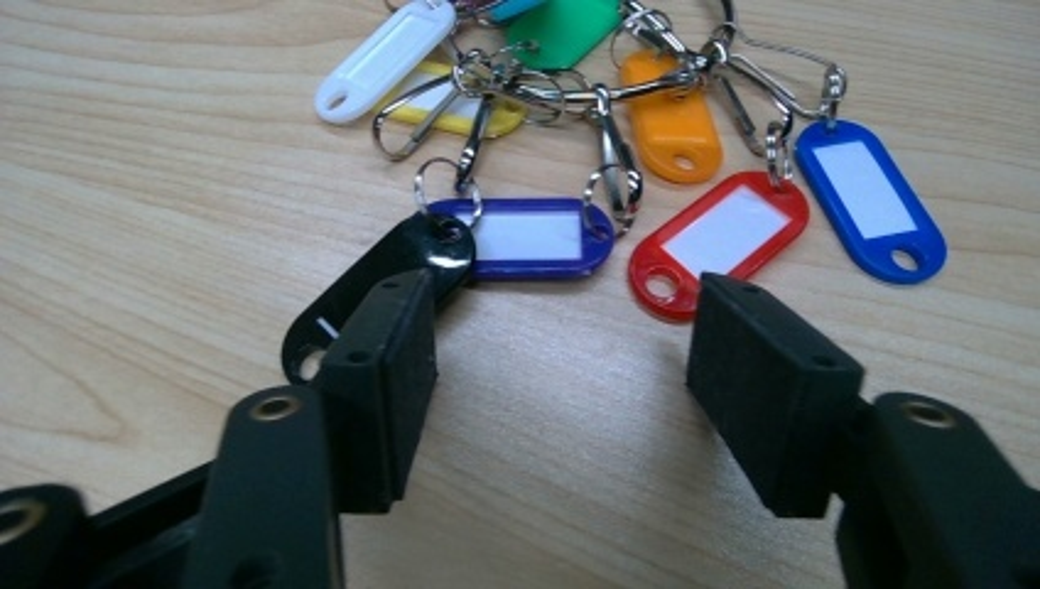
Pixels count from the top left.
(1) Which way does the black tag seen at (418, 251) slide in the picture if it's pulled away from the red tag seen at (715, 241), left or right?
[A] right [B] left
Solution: B
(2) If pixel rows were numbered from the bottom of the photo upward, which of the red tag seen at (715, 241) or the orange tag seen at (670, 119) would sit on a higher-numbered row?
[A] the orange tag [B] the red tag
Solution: A
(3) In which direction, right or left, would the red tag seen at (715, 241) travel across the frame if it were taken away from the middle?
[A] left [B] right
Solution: B
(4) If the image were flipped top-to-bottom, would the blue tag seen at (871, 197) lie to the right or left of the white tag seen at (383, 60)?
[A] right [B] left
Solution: A
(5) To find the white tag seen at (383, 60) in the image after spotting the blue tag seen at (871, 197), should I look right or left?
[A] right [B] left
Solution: B
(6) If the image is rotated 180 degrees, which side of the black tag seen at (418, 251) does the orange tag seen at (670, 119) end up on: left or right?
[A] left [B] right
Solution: A
